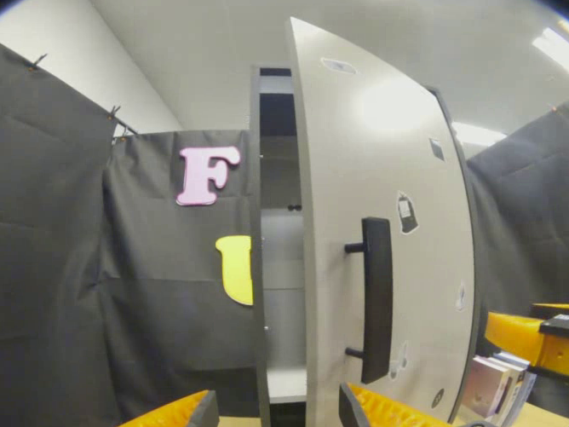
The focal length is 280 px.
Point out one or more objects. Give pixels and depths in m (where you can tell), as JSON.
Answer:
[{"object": "door handle", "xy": [376, 299]}, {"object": "cabinet", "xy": [270, 279], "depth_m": 0.593}]

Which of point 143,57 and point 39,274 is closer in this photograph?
point 39,274

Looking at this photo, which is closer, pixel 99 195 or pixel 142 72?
pixel 99 195

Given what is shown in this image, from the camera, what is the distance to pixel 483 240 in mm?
1093

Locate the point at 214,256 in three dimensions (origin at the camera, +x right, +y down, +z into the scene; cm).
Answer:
(-25.6, 17.3, 95.7)

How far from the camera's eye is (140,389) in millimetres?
707

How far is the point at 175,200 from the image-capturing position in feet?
3.429

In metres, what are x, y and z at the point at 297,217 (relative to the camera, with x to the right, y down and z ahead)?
(0.031, 0.011, 0.631)

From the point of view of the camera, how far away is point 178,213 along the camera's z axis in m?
1.013

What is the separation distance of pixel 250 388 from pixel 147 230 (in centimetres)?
77.2

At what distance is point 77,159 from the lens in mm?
824

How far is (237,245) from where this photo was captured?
0.987 metres

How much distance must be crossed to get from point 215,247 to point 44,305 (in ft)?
2.169

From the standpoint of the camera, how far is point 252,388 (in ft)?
2.533

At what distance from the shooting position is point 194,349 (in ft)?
2.609

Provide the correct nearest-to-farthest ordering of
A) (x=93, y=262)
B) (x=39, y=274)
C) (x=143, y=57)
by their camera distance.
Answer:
1. (x=39, y=274)
2. (x=93, y=262)
3. (x=143, y=57)

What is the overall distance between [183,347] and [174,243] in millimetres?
435

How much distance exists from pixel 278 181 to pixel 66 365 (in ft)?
3.033
